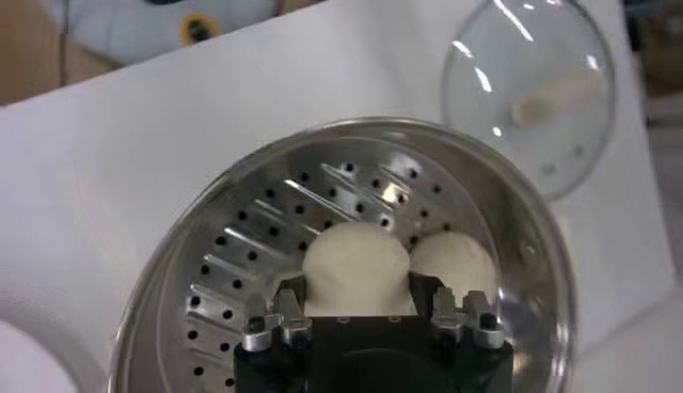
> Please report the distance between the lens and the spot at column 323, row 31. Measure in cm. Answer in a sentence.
The spot at column 323, row 31 has a depth from the camera of 40.9 cm.
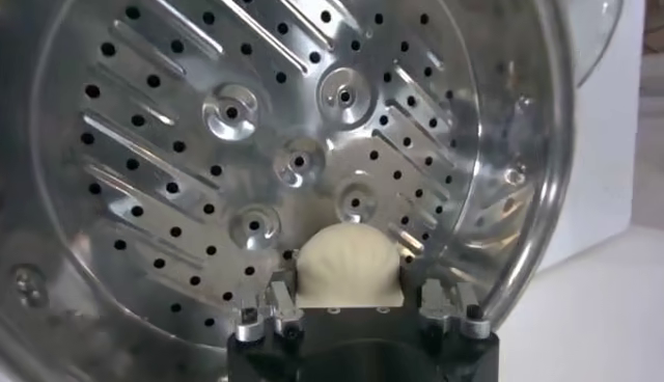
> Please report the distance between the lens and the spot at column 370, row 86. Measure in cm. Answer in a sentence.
The spot at column 370, row 86 has a depth from the camera of 22.9 cm.
